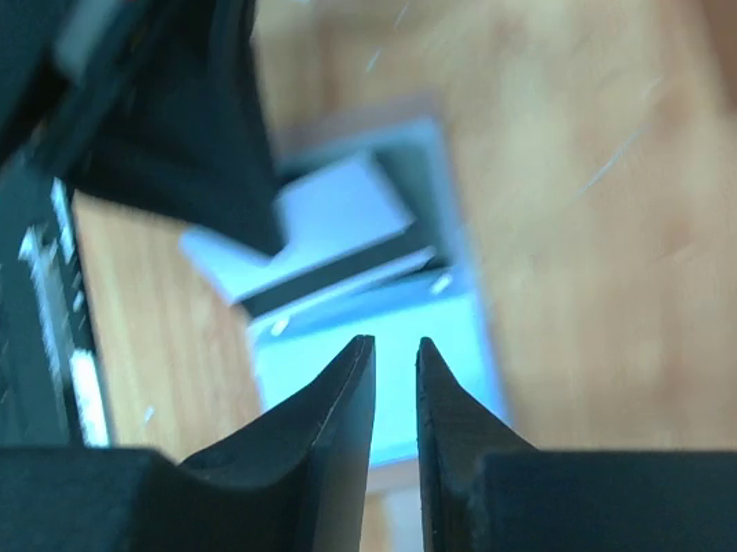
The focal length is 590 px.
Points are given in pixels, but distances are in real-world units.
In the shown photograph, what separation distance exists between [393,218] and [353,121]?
5.3 cm

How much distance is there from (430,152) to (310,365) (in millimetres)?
102

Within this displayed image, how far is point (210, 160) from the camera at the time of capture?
0.19 m

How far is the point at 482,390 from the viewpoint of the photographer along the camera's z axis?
9.59 inches

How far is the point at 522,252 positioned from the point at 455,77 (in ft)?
0.26

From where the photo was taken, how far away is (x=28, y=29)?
139 millimetres

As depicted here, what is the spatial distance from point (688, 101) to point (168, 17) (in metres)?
0.20

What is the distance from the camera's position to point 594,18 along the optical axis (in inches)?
9.13

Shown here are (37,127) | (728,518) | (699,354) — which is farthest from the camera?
(699,354)

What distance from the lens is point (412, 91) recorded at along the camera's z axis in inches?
9.75

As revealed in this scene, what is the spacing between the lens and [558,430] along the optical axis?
24.7 cm

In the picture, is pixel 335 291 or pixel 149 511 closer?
pixel 149 511

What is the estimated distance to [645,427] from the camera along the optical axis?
24.0cm

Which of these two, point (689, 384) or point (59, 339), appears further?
point (59, 339)

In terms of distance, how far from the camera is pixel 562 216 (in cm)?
24.0

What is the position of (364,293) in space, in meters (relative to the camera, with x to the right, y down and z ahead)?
(-0.001, 0.007, 0.247)

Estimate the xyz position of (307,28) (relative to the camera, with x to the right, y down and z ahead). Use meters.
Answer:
(-0.025, -0.105, 0.254)

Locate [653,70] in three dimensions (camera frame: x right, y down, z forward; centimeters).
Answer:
(11.5, -8.3, 22.9)

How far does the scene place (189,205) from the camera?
0.21 m

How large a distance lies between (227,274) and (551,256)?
13.2 cm

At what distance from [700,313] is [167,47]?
216 mm

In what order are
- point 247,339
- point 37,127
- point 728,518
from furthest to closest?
point 247,339, point 37,127, point 728,518

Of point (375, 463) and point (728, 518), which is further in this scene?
point (375, 463)
